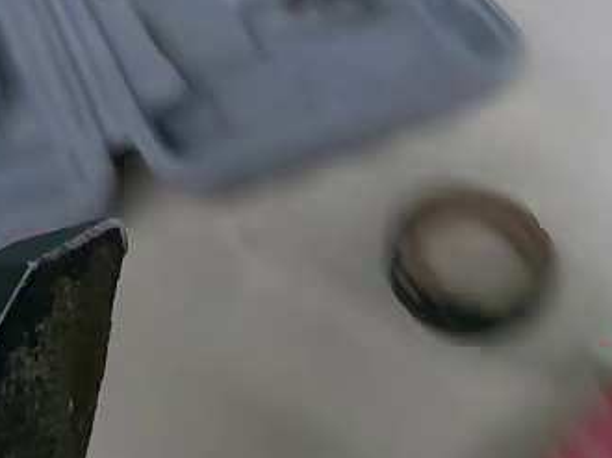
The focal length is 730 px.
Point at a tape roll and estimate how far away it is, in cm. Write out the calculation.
Position in the image: (453, 310)
Opposite edges: (390, 261), (555, 261)
Span in pixels = 555 − 390 = 165 px
Physical span ≈ 4.6 cm
Distance from the camera = focal length × physical span / span in pixels = 730 × 4.6 / 165 = 20.4 cm
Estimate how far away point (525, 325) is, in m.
0.193
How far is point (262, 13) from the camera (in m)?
0.250
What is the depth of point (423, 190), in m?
0.220
